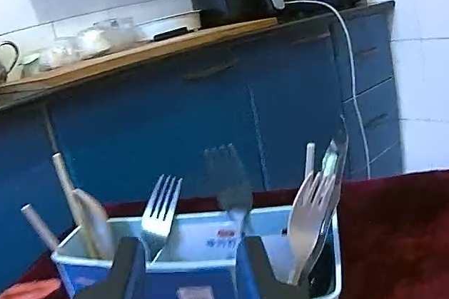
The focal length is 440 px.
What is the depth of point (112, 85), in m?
0.787
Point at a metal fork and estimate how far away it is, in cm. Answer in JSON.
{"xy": [223, 166], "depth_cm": 29.5}
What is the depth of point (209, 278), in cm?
23.9
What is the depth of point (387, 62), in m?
1.426
